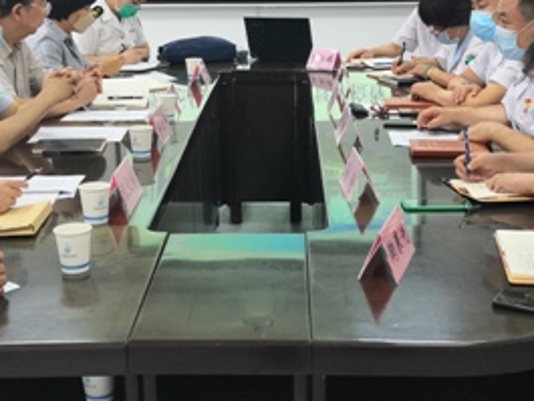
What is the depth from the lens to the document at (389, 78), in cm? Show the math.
Edges: (367, 72), (415, 81)
Actual size across the line of sight ≈ 22.2 cm
Apparent size = √((415 − 367)² + (81 − 72)²) = 49 px
Focal length ≈ 1010 px
Distance = focal length × actual size ÷ apparent size = 1010 × 22.2 ÷ 49 = 457.6 cm
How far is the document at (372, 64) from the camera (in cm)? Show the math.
Edges: (345, 65), (393, 64)
Actual size across the line of sight ≈ 23.3 cm
Apparent size = √((393 − 345)² + (65 − 64)²) = 48 px
Distance = focal length × actual size ÷ apparent size = 1010 × 23.3 ÷ 48 = 490.3 cm
